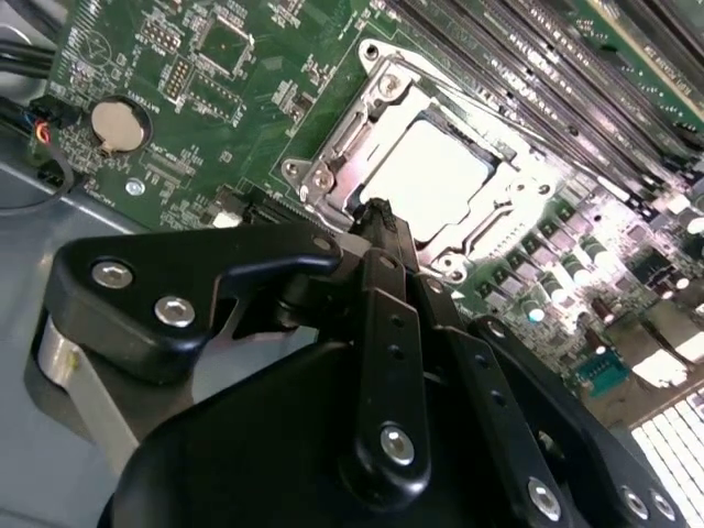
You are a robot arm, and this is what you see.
In this photo, does the motherboard at pixel [220, 100] lie less than 20 centimeters from the point the shot was taken from? -> yes
Is the distance from the camera to the spot at [550, 452] smaller than the distance from the camera to the spot at [51, 195]? -> yes
The spot at [105, 36] or the spot at [547, 201], farther from camera? Use a full sentence. -> Of the spot at [105, 36] and the spot at [547, 201], the more remote from the camera is the spot at [547, 201].
In this image, is the metal-framed socket at pixel [330, 177] over 8 centimeters away from the camera? -> yes
Which is nearer to us in this shot, the spot at [626, 395] or the spot at [393, 143]? Use a full sentence. -> Comparing the spot at [626, 395] with the spot at [393, 143], the nearer to the camera is the spot at [393, 143].
Estimate how far from the lens the spot at [627, 314] is. Use a full sentence. -> Judging by eye, the spot at [627, 314] is 22.9 centimeters from the camera.
